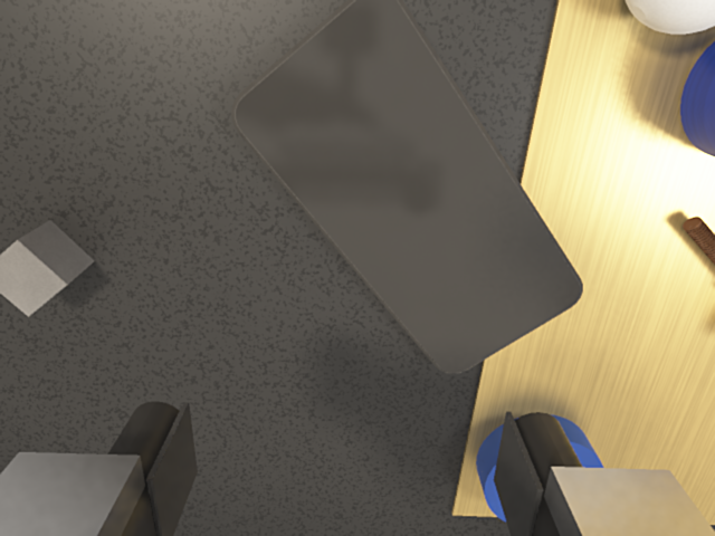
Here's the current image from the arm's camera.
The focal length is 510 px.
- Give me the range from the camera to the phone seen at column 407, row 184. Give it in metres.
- approximately 0.205 m
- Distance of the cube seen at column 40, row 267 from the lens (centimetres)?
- approximately 20.2 cm
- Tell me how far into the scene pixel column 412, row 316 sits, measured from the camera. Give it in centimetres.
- approximately 23.1 cm
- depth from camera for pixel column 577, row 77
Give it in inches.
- approximately 7.8 in
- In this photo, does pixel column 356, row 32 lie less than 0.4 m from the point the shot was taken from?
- yep
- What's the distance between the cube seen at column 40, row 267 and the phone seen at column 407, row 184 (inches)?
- approximately 5.9 in
